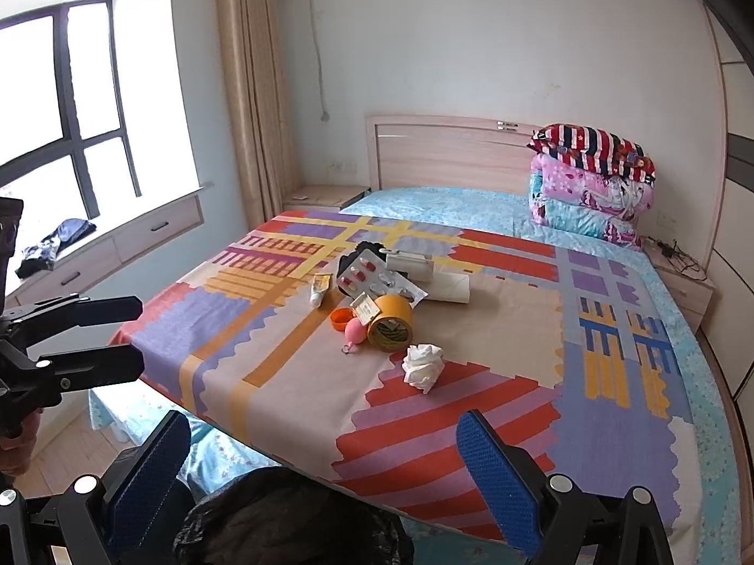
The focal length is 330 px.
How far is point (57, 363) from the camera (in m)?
0.109
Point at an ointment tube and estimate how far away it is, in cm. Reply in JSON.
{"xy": [320, 290], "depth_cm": 45.3}
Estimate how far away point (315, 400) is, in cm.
30.5
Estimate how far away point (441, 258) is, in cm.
49.4
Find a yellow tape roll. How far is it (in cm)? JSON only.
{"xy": [390, 319], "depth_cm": 32.0}
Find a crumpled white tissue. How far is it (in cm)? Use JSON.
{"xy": [422, 365], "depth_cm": 28.9}
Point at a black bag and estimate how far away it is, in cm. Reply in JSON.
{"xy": [292, 560], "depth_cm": 37.6}
